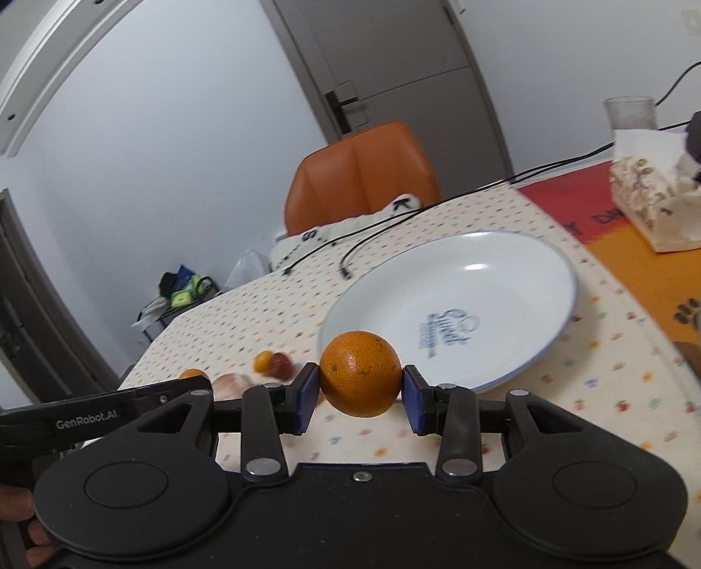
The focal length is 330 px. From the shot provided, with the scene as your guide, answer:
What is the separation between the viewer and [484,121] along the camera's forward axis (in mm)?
1517

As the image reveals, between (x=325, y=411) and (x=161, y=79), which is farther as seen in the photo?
(x=161, y=79)

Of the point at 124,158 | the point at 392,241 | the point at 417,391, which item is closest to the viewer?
the point at 417,391

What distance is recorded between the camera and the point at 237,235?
1.893 metres

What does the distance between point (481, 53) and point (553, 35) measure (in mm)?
678

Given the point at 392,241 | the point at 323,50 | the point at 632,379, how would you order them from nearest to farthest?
the point at 632,379
the point at 392,241
the point at 323,50

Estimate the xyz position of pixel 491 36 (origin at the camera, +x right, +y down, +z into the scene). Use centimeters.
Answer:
(59.6, -108.2, 105.1)

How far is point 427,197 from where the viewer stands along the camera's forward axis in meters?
0.764

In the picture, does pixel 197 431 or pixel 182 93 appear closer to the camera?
pixel 197 431

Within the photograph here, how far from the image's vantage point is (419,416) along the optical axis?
0.095 metres

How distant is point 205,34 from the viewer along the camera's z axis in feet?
4.385

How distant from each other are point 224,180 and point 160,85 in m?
0.761

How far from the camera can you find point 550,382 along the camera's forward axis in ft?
0.592

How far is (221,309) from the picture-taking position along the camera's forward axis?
22.41 inches

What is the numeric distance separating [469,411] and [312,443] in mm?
181

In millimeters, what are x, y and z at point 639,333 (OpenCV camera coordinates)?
(197, 32, 163)

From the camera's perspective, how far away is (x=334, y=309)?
30.7 centimetres

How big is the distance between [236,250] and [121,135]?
1121 mm

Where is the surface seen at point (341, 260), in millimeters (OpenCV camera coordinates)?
(-14, -37, 521)

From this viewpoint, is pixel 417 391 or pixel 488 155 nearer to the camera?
pixel 417 391

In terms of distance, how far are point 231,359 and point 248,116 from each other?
1.596 metres

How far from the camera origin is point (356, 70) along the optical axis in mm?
1439

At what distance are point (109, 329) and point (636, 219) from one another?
315.1 centimetres
